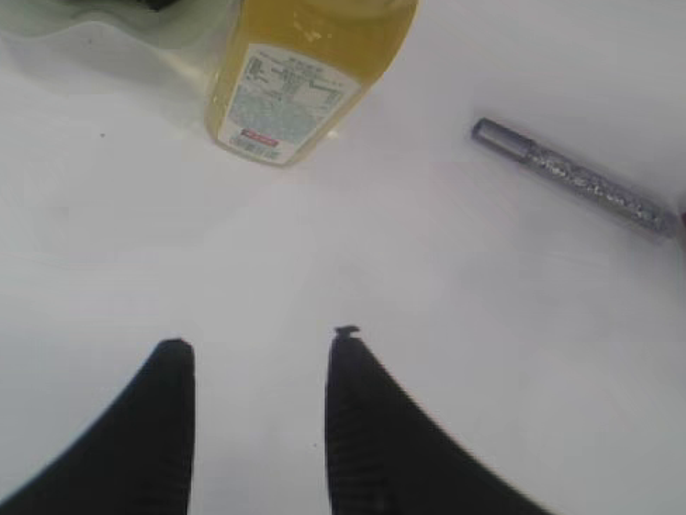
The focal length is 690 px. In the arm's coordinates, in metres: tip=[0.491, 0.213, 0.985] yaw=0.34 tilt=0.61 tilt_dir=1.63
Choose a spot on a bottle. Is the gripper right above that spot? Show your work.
Bottle: at (318, 24)
Going straight down, the gripper lands at: (168, 368)
Error right in the picture ≈ 0.036 m
Error up in the picture ≈ 0.113 m
Picture right, in the arm's axes = (cos(yaw), sin(yaw)) = (cos(0.34), sin(0.34)) = (0.943, 0.333)
Picture up, in the arm's axes = (-sin(yaw), cos(yaw)) = (-0.333, 0.943)
Move = error right × picture right + error up × picture up = 0.036 × (0.943, 0.333) + 0.113 × (-0.333, 0.943) = (-0.004, 0.119) m
New position = tip + move = (0.491, 0.213) + (-0.004, 0.119) = (0.487, 0.332) m
Distance to move = √((-0.004)² + 0.119²) = 0.119 m
Lined up (within 0.02 m)? 0.119 ≥ 0.02, so no
